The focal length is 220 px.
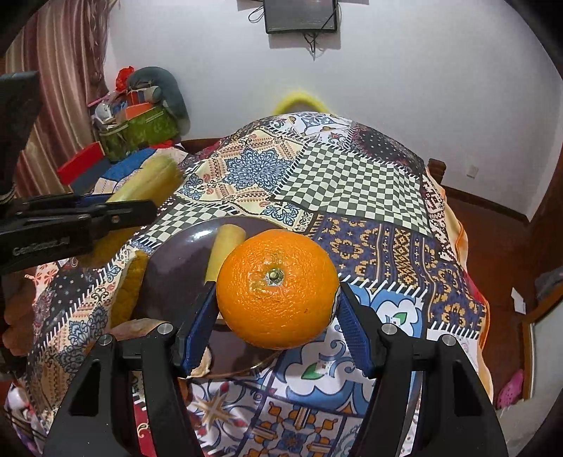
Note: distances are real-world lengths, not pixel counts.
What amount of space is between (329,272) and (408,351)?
0.051m

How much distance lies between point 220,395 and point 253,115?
1.484 m

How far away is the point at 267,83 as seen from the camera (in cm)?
111.0

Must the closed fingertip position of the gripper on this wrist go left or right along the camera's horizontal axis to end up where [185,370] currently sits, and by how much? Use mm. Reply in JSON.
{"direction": "left", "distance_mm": 30}

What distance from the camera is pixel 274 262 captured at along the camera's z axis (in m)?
0.094

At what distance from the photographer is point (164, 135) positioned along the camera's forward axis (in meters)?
1.367

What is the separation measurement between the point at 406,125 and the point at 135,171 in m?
1.488

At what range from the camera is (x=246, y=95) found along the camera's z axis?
3.939ft

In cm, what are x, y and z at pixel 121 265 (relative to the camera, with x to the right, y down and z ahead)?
(-20.6, 4.3, 23.7)

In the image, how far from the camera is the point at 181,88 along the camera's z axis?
124.5 centimetres

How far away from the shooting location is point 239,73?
109.8 cm

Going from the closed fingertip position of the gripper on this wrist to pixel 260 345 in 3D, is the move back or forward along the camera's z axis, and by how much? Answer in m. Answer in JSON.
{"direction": "back", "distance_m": 0.037}

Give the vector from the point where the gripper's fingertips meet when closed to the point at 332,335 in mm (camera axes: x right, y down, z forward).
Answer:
(48, 51, 38)

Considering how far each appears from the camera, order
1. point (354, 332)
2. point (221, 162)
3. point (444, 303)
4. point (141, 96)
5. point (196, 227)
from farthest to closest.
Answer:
point (141, 96) > point (221, 162) > point (196, 227) > point (444, 303) > point (354, 332)

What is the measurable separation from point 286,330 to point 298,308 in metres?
0.011

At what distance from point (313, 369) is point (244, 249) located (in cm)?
12.1

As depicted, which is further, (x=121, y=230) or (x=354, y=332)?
(x=121, y=230)

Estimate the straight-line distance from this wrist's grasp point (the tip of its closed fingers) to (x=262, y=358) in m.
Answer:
0.063

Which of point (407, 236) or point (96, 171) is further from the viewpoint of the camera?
point (96, 171)

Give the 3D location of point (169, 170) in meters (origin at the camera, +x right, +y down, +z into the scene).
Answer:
(-0.083, -0.049, 0.152)

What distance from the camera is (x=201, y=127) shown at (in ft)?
4.797

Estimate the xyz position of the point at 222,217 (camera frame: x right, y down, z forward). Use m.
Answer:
(-0.068, -0.021, 0.276)

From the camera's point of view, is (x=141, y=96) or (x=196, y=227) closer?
(x=196, y=227)

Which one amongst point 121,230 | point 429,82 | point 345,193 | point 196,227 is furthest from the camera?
point 429,82

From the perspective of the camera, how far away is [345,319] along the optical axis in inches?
3.51

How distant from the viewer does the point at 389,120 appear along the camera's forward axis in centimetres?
104.1

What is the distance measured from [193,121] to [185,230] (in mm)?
1540
